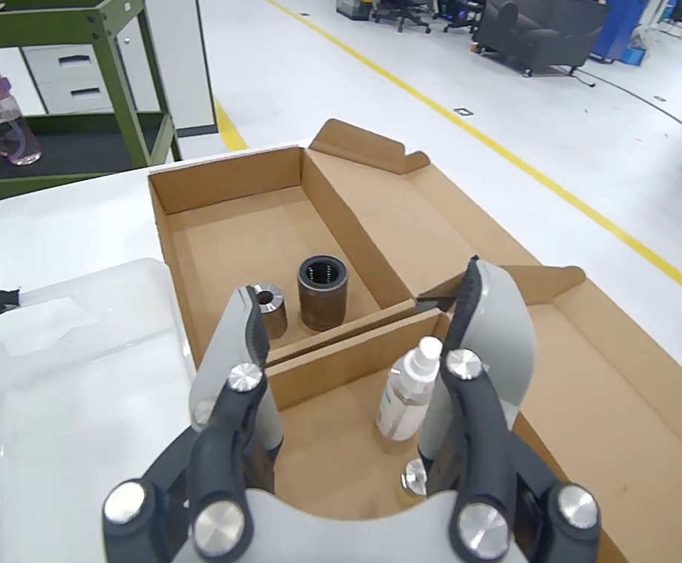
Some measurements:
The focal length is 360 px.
1. I'd like the distance from the camera to the spot at pixel 560,560.
about 57 millimeters
2. Looking at this photo, is the spot at pixel 150,275 or the spot at pixel 366,171 farther from where the picture was taken?
the spot at pixel 366,171
3. What depth would a depth sensor at the camera report for the spot at pixel 656,312?
about 1246 millimeters
4. Could you work out the distance between the spot at pixel 597,97 and the spot at pixel 150,275?
about 4053 millimeters
5. Could you tell me how far apart the spot at pixel 126,431 and the spot at pixel 560,560 really are?
about 367 millimeters
6. Depth estimate for the spot at pixel 126,431, please.
about 325 millimeters
